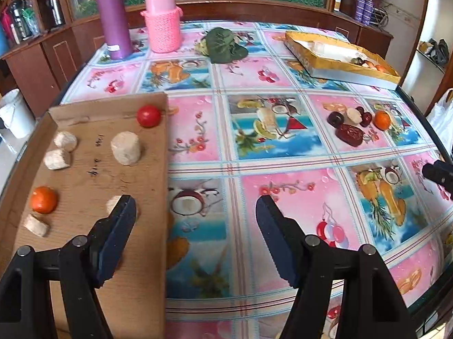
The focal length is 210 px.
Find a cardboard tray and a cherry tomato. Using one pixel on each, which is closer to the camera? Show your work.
Cardboard tray: pixel (131, 299), depth ≈ 14.0 cm
Cherry tomato: pixel (149, 116), depth ≈ 27.2 cm
Comparison: 14.0 < 27.2
Closer to the camera: cardboard tray
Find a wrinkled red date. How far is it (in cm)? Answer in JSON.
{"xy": [350, 135], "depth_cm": 23.9}
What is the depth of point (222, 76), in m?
0.373
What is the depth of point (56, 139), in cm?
24.6
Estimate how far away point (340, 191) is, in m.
0.203
